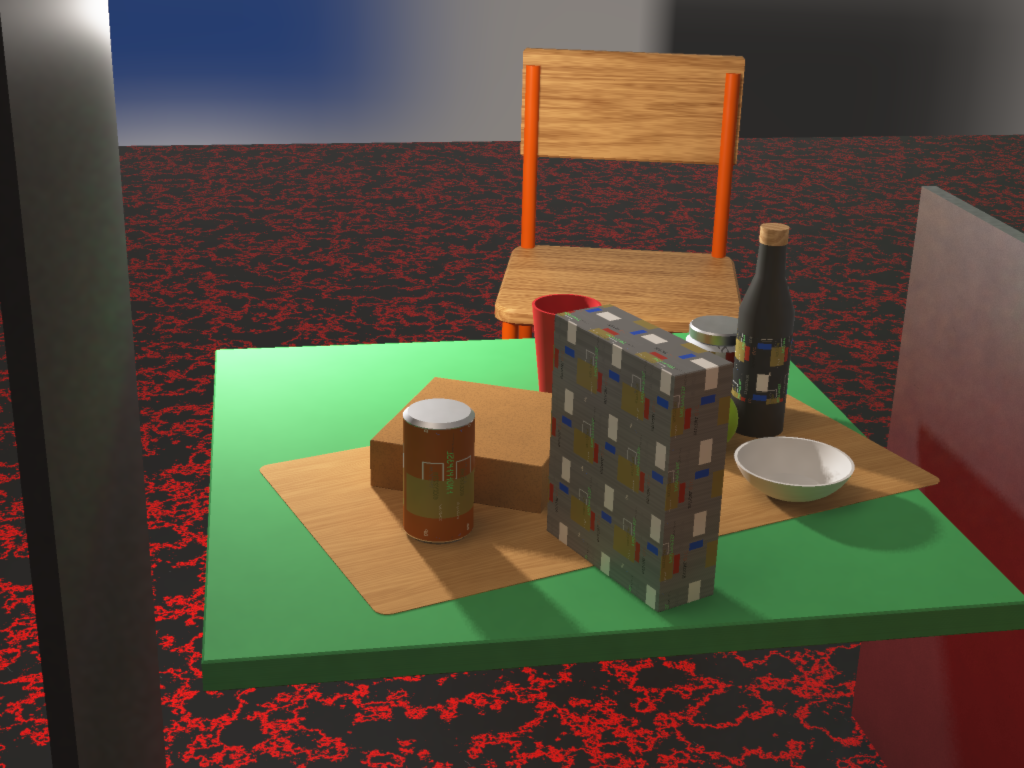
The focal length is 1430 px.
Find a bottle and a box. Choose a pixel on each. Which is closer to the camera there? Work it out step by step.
Bottle: pixel (764, 340), depth ≈ 153.0 cm
Box: pixel (638, 453), depth ≈ 120.2 cm
Compare the depths: 120.2 < 153.0
Answer: box
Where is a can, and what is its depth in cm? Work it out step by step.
Location: (438, 470)
Edges: (439, 399), (439, 543)
Size in pixels = 543 - 399 = 144 px
Real size ≈ 13.2 cm
Distance = focal length * real size / size in pixels = 1430 * 13.2 / 144 = 131.1 cm
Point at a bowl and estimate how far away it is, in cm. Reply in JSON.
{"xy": [793, 467], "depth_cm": 148.2}
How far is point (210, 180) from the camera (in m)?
5.212
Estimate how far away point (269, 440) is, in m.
1.535
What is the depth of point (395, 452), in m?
1.412
